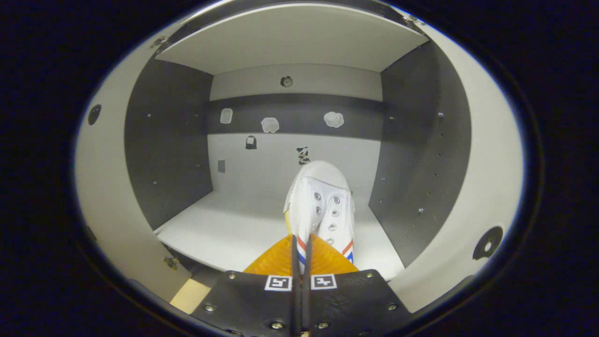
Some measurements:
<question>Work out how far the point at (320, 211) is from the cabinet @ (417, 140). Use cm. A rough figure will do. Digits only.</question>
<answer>20</answer>
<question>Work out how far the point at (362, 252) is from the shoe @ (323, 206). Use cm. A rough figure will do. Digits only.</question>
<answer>17</answer>
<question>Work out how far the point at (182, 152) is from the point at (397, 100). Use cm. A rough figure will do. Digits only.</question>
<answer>52</answer>
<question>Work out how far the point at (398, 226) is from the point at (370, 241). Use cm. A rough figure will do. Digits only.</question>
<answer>7</answer>
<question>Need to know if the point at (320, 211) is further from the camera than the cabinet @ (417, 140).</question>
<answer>No</answer>
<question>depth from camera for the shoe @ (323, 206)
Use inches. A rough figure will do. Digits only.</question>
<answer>6</answer>
